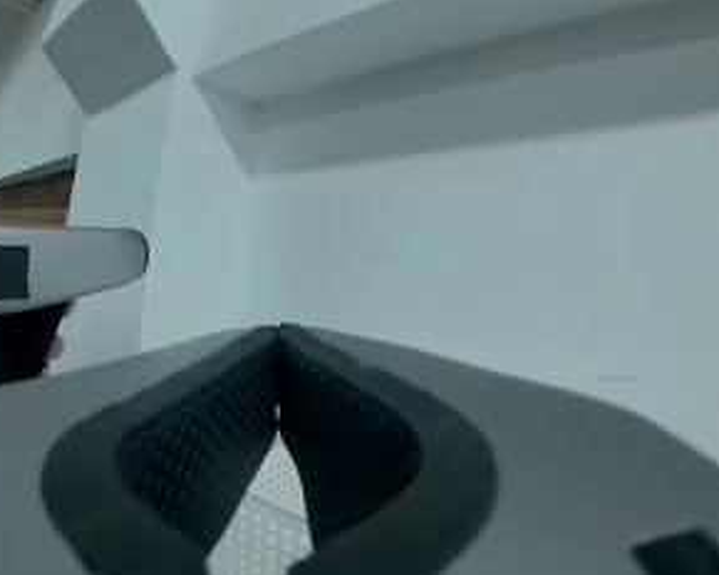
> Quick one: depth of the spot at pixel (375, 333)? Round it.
About 0.55 m
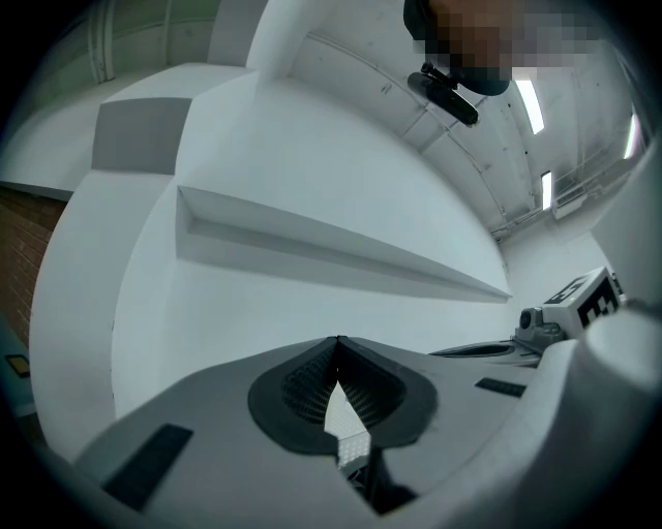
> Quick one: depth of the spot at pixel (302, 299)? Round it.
About 0.50 m
